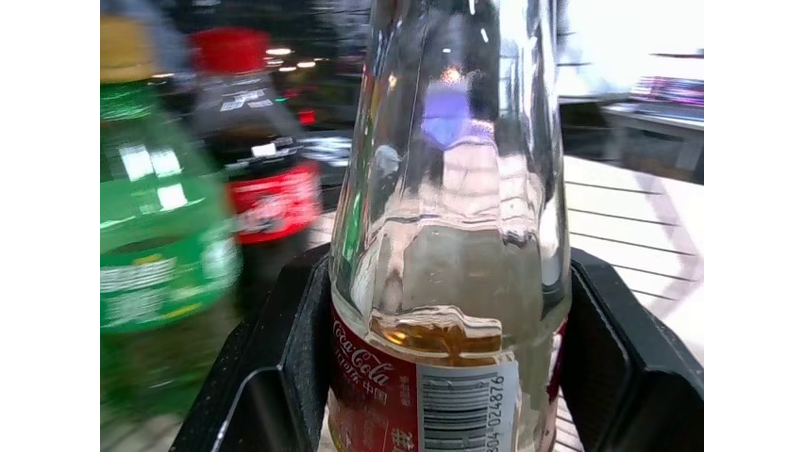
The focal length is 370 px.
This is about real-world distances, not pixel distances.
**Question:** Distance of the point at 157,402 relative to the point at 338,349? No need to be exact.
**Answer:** about 5 inches

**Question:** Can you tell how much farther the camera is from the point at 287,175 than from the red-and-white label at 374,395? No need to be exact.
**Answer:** about 4 inches

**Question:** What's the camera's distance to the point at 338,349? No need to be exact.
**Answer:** about 3 inches

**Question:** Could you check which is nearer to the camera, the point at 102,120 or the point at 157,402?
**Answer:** the point at 102,120

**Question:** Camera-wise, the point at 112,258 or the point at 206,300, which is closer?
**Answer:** the point at 112,258

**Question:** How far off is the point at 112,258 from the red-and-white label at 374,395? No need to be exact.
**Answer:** about 4 inches

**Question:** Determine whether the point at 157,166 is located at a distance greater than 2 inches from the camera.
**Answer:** yes

